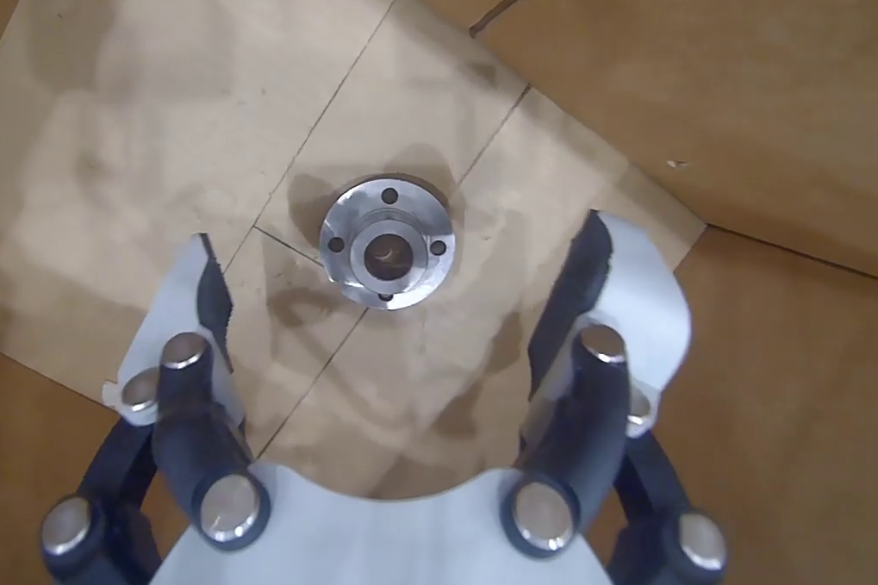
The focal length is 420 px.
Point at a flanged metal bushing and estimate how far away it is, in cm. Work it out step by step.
Position in the image: (386, 235)
Opposite edges: (320, 243), (454, 243)
Apparent span = 454 - 320 = 134 px
Physical span ≈ 5.4 cm
Depth = focal length · physical span / apparent span = 420 · 5.4 / 134 = 16.9 cm
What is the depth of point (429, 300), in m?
0.184
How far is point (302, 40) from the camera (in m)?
0.152
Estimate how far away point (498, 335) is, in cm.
19.1
